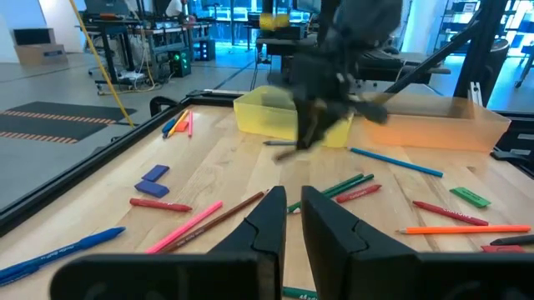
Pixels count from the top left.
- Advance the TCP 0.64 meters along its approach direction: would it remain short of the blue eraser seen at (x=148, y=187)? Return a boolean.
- False
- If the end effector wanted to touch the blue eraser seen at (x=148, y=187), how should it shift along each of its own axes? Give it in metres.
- 0.19 meters left, 0.13 meters down and 0.26 meters forward.
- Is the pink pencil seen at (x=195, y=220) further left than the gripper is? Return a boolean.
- True
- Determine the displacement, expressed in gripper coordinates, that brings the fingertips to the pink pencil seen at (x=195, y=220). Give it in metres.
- 0.10 meters left, 0.14 meters down and 0.19 meters forward.
